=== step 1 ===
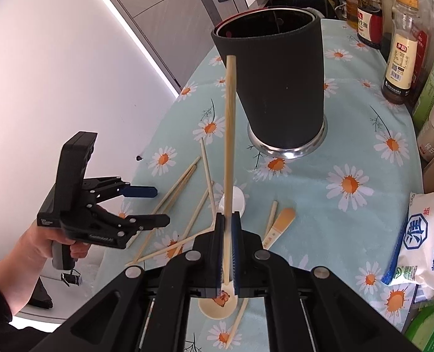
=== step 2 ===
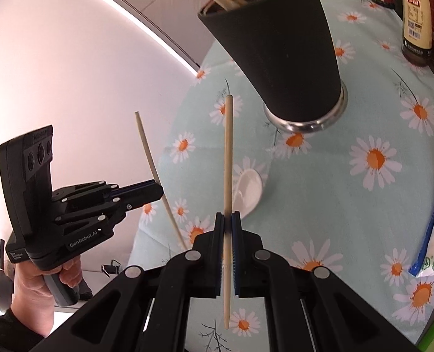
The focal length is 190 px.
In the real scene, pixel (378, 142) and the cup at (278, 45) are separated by 5.8 in, point to point.
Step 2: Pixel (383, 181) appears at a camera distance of 5.4 in.
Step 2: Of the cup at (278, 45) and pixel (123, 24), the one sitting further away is pixel (123, 24).
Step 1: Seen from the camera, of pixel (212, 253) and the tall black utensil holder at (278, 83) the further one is the tall black utensil holder at (278, 83).
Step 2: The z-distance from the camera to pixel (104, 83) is 43.0 in.
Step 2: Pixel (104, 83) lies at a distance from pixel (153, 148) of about 27.2 in.
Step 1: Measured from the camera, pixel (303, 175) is 8.7 in away.
